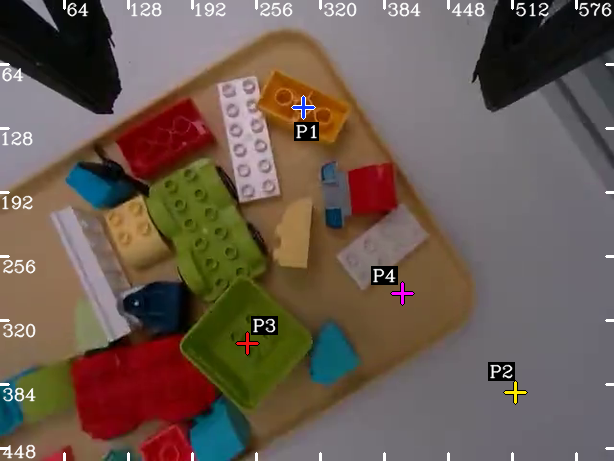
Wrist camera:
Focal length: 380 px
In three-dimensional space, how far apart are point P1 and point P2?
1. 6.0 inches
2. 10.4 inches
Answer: 2.
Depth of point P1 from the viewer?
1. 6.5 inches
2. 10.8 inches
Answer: 2.
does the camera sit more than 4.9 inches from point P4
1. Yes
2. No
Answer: 1.
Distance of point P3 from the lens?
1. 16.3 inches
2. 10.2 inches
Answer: 2.
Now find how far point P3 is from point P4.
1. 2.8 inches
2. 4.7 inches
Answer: 2.
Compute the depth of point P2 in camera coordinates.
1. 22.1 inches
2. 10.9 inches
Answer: 2.
